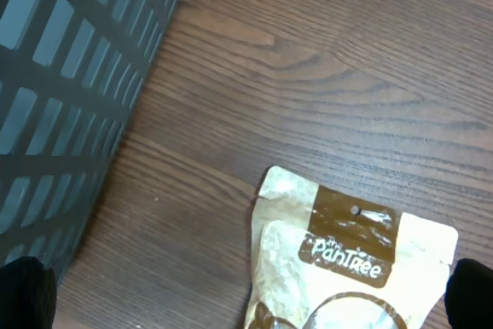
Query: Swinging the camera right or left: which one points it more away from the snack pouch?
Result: Left.
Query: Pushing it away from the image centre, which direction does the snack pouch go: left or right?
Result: Right.
